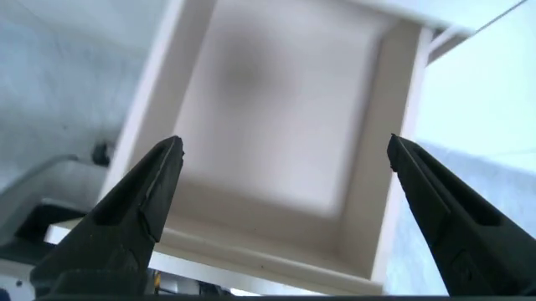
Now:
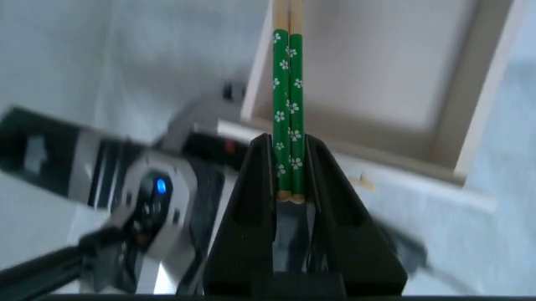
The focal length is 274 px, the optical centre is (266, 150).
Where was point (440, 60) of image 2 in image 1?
[341, 140]
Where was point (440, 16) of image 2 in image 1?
[338, 97]
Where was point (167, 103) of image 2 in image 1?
[11, 163]
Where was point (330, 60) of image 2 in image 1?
[228, 132]
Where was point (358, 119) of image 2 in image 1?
[260, 201]
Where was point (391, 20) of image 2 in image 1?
[292, 95]
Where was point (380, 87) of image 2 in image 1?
[283, 165]
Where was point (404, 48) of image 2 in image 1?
[306, 125]
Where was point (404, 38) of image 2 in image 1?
[306, 115]
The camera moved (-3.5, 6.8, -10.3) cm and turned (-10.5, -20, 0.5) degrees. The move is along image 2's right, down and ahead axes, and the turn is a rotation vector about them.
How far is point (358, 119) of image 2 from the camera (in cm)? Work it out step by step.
Match in image 1: (260, 201)
Lens distortion: small
Without the rotation = (260, 201) rotated by (10.5, 20, -0.5) degrees = (359, 151)
Shift in y = 151 - 119 = 32 px
Pixels from centre = 151 - 150 = 1 px
Depth = (focal length × move down - pixels from centre × move ahead) / shift = (274 × 6.8 - 1 × (-10.3)) / 32 = (1863.2 - (-10.3)) / 32 = 1873.5 / 32 = 58.5 cm
